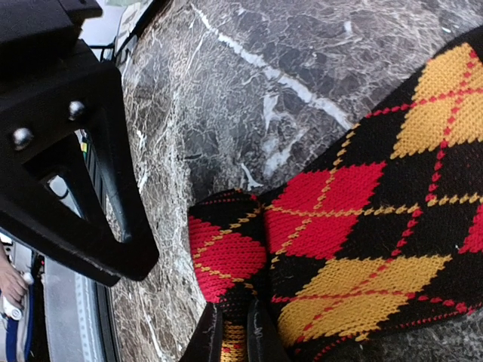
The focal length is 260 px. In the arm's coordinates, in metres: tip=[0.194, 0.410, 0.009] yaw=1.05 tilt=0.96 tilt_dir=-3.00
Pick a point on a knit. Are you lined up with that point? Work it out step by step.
Knit: pixel (363, 250)
Going straight down, the gripper lands at: (235, 312)
Error right in the picture ≈ 0.049 m
Error up in the picture ≈ 0.023 m
Picture right, in the arm's axes = (cos(yaw), sin(yaw)) = (cos(1.05), sin(1.05)) = (0.498, 0.867)
Picture up, in the arm's axes = (-sin(yaw), cos(yaw)) = (-0.867, 0.498)
Move = error right × picture right + error up × picture up = 0.049 × (0.498, 0.867) + 0.023 × (-0.867, 0.498) = (0.004, 0.054) m
Goal = tip + move = (0.194, 0.410) + (0.004, 0.054) = (0.198, 0.464) m
Distance to move = √(0.004² + 0.054²) = 0.054 m
Lined up (within 0.02 m)? 0.054 ≥ 0.02, so no
